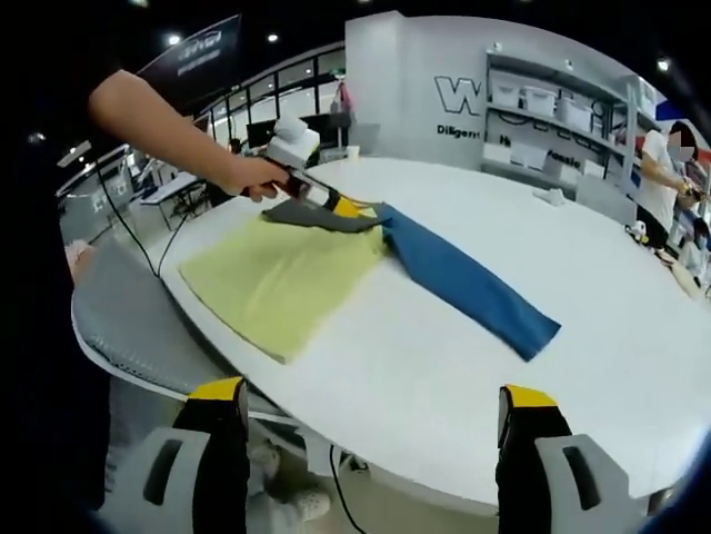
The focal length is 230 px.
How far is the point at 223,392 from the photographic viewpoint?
0.081 m

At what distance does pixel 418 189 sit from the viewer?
0.675 meters

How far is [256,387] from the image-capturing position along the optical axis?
0.651 ft

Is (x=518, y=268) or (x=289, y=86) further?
(x=289, y=86)

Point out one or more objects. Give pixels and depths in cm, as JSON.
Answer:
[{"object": "table", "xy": [467, 367], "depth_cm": 20.9}]

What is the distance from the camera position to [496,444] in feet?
0.463

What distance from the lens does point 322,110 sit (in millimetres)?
3173

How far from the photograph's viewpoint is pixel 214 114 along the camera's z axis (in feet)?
13.361

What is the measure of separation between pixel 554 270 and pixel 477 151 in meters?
2.497

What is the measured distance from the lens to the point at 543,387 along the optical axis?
0.174m

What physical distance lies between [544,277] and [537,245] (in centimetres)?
12.4

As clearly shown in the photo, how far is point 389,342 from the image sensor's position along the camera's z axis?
242 mm

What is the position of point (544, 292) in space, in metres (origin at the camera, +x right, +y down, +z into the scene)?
(0.272, 0.022, 0.290)

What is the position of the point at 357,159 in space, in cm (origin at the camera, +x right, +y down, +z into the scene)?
(-6.3, -61.7, 112.2)

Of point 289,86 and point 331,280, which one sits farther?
point 289,86

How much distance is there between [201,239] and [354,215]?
1.333 feet

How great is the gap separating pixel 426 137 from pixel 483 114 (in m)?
0.772

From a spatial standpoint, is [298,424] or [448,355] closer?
[298,424]
